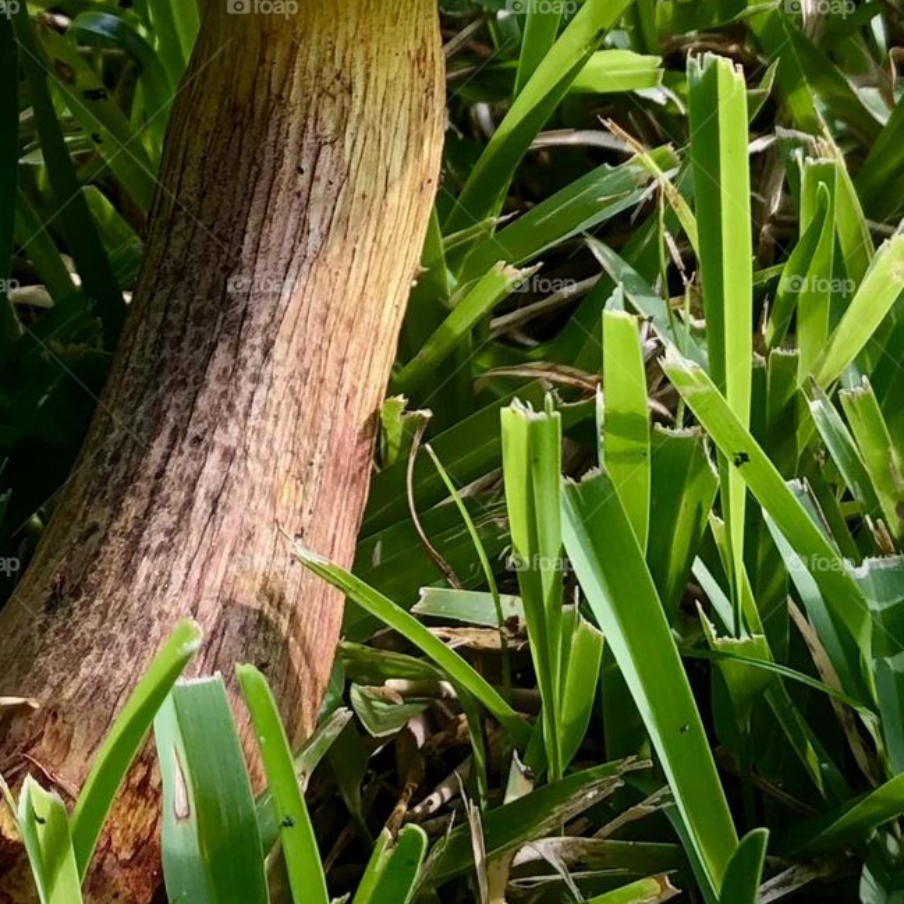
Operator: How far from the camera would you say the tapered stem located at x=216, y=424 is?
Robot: 24.0 cm from the camera.
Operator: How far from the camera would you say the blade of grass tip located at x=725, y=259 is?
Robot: 25.0 cm from the camera.
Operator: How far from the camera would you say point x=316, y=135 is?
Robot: 24.9 cm from the camera.
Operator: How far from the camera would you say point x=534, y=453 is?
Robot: 22.9 cm from the camera.
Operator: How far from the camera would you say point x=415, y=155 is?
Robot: 25.5 cm from the camera.
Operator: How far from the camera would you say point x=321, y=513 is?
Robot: 24.2 cm from the camera.
